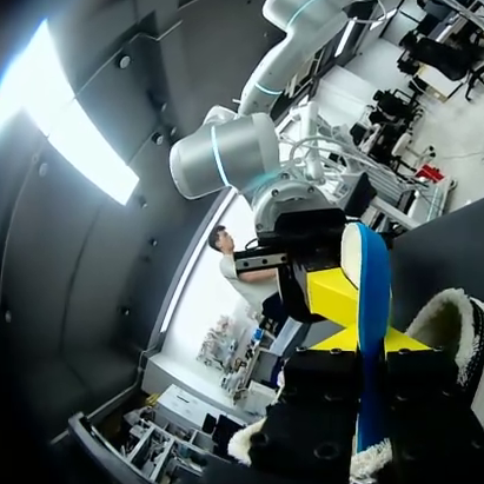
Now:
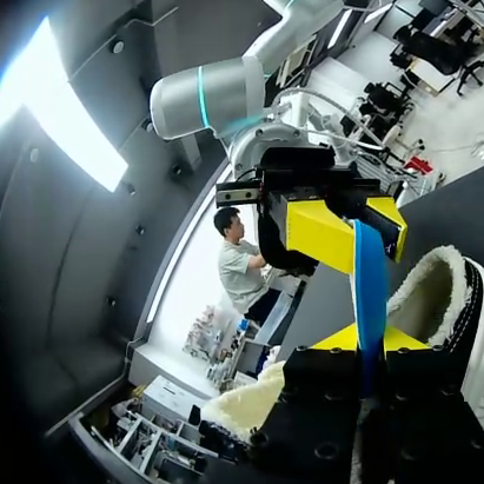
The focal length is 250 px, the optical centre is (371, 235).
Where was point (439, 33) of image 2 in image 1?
[445, 38]
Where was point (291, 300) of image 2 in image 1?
hidden
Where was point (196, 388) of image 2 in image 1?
[209, 396]
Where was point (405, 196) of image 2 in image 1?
[417, 205]
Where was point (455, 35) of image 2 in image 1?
[460, 40]
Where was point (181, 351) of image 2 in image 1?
[195, 360]
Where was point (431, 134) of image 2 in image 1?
[441, 141]
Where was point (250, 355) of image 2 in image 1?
[264, 364]
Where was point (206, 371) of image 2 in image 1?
[220, 380]
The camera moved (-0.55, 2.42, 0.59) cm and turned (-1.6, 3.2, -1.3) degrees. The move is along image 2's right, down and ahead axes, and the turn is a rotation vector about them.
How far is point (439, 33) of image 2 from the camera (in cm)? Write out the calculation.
In image 1: (445, 38)
Lens distortion: too large to triangulate
Depth ~ 251.7 cm
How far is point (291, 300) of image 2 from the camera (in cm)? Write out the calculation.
In image 1: hidden, so can't triangulate
Depth ~ 151.1 cm
